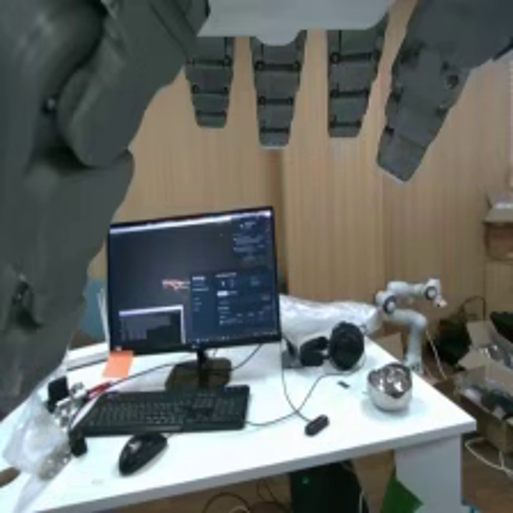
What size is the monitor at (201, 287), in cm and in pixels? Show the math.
True size ≈ 53.4 cm
Endpoints: (109, 293), (276, 283)
Size in the image = √((276 - 109)² + (293 - 283)²) = 167 px
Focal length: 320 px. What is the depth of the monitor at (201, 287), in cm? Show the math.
Distance = focal length · true size / size in the image = 320 · 53.4 / 167 = 102.3 cm
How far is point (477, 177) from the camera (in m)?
3.013
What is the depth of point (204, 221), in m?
1.013
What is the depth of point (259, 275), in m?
1.004
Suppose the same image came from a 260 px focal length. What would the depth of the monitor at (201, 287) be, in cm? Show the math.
Distance = focal length · true size / size in the image = 260 · 53.4 / 167 = 83.1 cm
